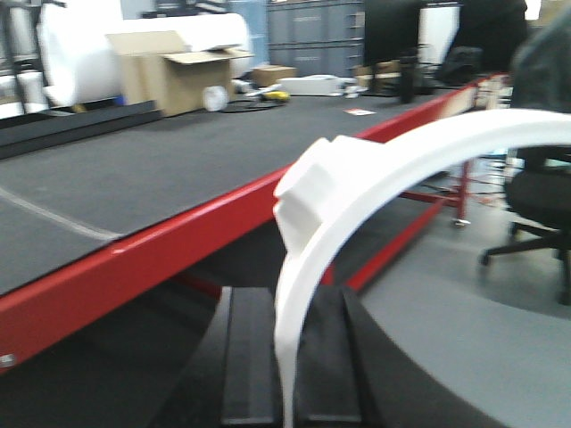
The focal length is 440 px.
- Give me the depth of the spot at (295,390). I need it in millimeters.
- 79 millimeters from the camera.
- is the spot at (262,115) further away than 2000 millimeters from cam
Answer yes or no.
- No
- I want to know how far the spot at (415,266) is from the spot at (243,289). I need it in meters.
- Close to 2.500 meters.
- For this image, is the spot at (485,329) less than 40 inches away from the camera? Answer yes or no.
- No
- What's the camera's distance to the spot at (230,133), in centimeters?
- Close to 107.5 centimeters.
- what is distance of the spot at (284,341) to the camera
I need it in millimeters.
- About 93 millimeters from the camera.
